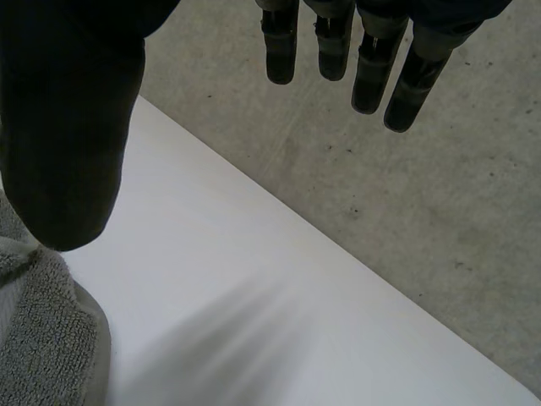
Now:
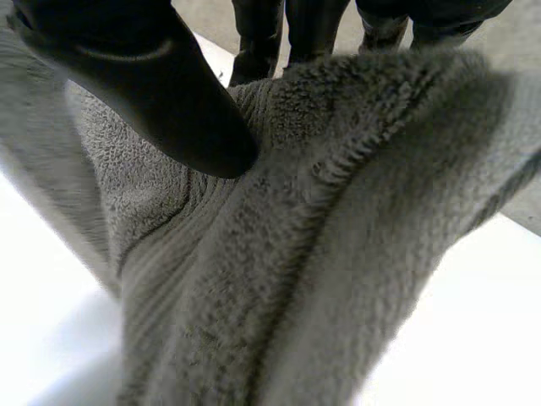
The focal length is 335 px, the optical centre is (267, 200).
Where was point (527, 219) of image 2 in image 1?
[418, 296]
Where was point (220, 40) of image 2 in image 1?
[163, 106]
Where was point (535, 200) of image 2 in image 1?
[424, 280]
